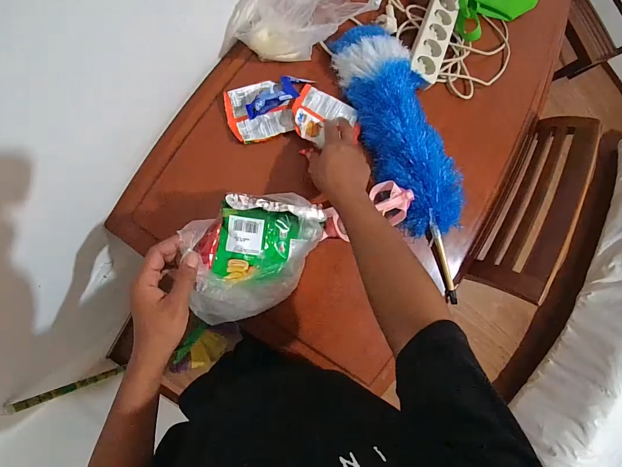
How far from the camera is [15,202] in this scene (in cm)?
29.2

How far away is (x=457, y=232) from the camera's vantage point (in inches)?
24.93

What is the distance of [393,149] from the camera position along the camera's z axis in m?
0.563

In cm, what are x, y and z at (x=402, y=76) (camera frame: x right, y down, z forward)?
(16.2, -26.6, 54.7)

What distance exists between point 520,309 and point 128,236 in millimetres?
1628

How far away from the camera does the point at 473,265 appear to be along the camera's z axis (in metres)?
0.623

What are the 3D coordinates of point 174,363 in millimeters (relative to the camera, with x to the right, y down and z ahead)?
(-510, 498, 1211)

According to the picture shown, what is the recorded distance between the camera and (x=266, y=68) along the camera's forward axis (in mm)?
579

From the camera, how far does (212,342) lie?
127.1cm

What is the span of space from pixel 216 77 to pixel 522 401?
64.27 inches

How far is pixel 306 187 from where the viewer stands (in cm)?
60.0

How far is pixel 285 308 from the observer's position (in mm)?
590

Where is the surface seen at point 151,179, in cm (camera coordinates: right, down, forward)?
(-26.7, -9.4, 54.9)

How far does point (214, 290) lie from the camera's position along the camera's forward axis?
0.401 m

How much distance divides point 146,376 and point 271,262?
20.4 centimetres

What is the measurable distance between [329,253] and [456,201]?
0.795 feet

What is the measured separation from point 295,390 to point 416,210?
361mm

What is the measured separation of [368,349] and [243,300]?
0.939 feet
